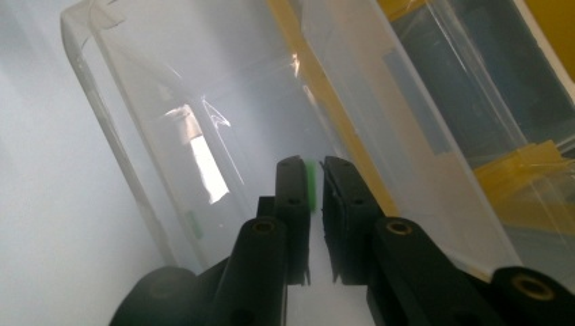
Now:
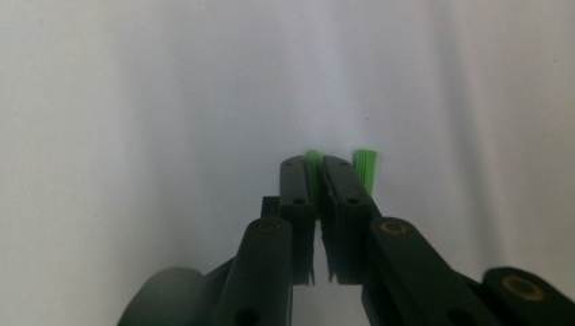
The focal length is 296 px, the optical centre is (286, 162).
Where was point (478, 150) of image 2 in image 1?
[235, 200]
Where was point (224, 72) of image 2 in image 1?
[127, 196]
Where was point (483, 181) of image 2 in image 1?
[241, 212]
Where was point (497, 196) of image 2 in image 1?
[248, 216]
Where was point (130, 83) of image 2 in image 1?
[87, 210]
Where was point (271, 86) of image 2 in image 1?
[147, 196]
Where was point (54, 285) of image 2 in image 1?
[67, 313]
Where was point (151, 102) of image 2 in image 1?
[98, 216]
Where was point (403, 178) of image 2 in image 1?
[210, 219]
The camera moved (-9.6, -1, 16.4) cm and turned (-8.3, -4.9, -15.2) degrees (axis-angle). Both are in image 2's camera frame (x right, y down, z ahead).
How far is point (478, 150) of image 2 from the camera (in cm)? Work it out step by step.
Match in image 1: (235, 200)
Lens distortion: small
With the camera's turn undone = (235, 200) rotated by (8.3, 4.9, 15.2) degrees = (258, 146)
Disparity in x = 258 − 478 = -220 px
Pixels from centre = 258 − 286 = -28 px
Depth = (focal length × move right − pixels from centre × move ahead) ÷ disparity = (296 × (-9.6) − (-28) × 16.4) ÷ (-220) = (-2841.6 − (-459.2)) ÷ (-220) = -2382.4 ÷ (-220) = 10.8 cm
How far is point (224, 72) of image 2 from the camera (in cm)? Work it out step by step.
Match in image 1: (127, 196)
Lens distortion: small
With the camera's turn undone = (127, 196) rotated by (8.3, 4.9, 15.2) degrees = (160, 115)
Disparity in x = 160 − 224 = -64 px
Pixels from centre = 160 − 286 = -126 px
Depth = (focal length × move right − pixels from centre × move ahead) ÷ disparity = (296 × (-9.6) − (-126) × 16.4) ÷ (-64) = (-2841.6 − (-2066.4)) ÷ (-64) = -775.2 ÷ (-64) = 12.1 cm
